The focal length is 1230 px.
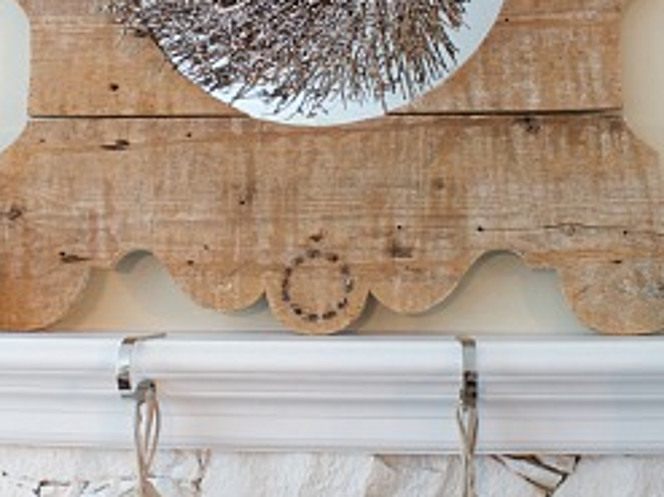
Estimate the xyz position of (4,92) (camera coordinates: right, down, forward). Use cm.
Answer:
(-34, -16, 126)

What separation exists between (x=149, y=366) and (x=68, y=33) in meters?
0.37

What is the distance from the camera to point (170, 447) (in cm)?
111

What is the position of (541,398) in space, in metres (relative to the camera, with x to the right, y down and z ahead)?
(0.17, 0.12, 1.05)

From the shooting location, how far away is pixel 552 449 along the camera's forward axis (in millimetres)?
1073

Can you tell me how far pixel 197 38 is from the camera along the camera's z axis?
3.86ft

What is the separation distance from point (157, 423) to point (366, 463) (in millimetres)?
188

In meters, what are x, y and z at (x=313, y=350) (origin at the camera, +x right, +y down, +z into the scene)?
(-0.02, 0.08, 1.02)

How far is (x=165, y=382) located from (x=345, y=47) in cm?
36

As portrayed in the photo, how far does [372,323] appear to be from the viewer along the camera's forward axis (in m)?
1.20

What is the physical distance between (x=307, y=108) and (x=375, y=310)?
21cm

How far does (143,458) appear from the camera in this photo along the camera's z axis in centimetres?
108

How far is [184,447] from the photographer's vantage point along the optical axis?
3.64 ft

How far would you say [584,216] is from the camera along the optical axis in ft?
3.81

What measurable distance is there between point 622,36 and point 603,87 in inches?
2.7

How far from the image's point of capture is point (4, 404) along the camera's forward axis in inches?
43.2

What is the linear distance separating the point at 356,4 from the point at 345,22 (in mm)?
21

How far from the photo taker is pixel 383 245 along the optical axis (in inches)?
46.0
